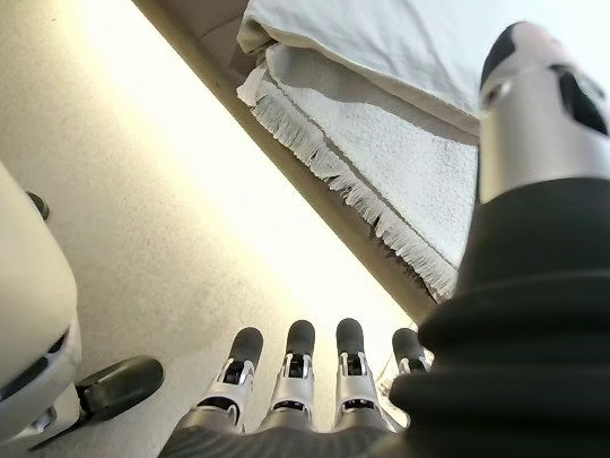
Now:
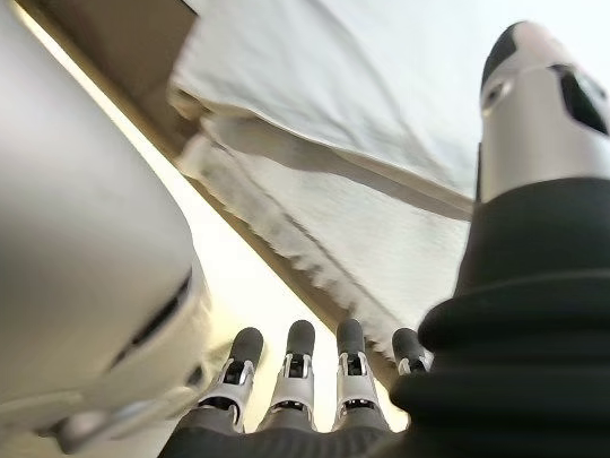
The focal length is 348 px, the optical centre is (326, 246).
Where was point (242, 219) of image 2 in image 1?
[286, 147]
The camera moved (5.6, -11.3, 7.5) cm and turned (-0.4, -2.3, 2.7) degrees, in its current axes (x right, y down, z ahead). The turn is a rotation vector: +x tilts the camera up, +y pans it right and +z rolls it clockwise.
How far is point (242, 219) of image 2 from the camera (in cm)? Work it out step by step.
In image 1: (286, 147)
Lens distortion: small
Corrected for the turn = (286, 147) rotated by (0.4, 2.3, -2.7) degrees = (295, 146)
Parallax in y = 146 − 219 = -73 px
Pixels from centre = 146 − 246 = -100 px
Depth = (focal length × move down − pixels from centre × move ahead) / parallax = (348 × (-11.3) − (-100) × 7.5) / (-73) = (-3932.4 − (-750)) / (-73) = -3182.4 / (-73) = 43.6 cm
